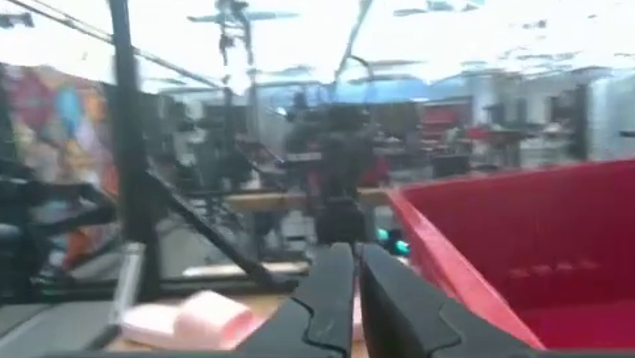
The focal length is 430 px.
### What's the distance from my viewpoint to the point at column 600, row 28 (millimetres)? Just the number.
4203

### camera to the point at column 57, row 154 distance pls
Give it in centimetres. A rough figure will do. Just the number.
364

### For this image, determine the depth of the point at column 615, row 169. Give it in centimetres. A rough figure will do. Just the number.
58

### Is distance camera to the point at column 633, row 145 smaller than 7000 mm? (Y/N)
Y.

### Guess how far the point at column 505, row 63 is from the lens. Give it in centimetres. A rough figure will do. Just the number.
452

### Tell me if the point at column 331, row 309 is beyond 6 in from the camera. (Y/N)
N.

